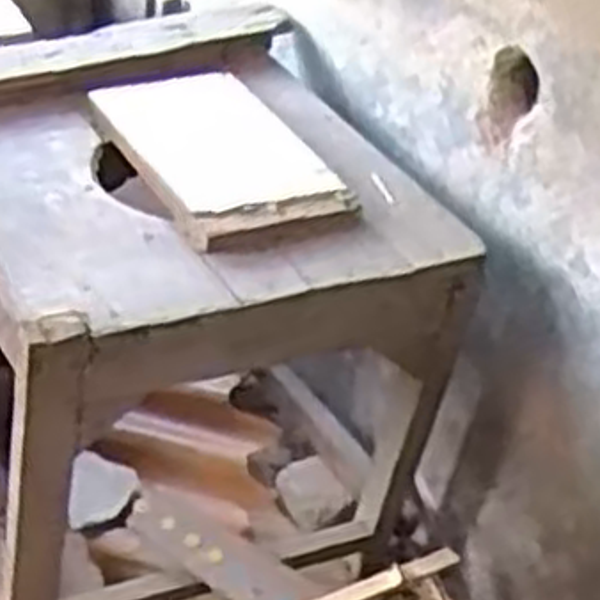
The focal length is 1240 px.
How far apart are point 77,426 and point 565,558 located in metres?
0.48

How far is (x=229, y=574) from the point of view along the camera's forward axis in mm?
1266

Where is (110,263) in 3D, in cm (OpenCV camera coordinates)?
(-15.6, -3.0, 102.2)

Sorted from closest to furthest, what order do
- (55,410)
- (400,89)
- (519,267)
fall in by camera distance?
(55,410)
(519,267)
(400,89)

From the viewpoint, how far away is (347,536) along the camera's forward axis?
52.69 inches

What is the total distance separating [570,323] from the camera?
1.12 m

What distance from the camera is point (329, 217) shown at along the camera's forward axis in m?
1.11

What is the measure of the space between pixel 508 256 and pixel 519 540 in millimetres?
296

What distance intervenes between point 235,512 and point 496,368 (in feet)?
1.13

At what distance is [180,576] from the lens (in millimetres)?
1246

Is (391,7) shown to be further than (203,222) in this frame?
Yes

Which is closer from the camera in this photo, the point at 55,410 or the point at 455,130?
the point at 55,410

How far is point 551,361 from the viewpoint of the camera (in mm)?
1143

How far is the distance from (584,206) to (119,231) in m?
0.39

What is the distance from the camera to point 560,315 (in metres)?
1.12

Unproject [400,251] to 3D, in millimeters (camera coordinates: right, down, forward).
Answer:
(84, -42, 1078)

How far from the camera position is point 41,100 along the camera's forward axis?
1.19 m

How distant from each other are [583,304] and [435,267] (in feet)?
0.43

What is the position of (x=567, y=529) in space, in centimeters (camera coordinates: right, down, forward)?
(24.2, 21.0, 117.3)

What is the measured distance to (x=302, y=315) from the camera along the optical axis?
1037 mm

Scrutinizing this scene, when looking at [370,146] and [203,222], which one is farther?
[370,146]

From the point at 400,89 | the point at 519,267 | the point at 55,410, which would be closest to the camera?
the point at 55,410

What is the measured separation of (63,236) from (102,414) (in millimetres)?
161
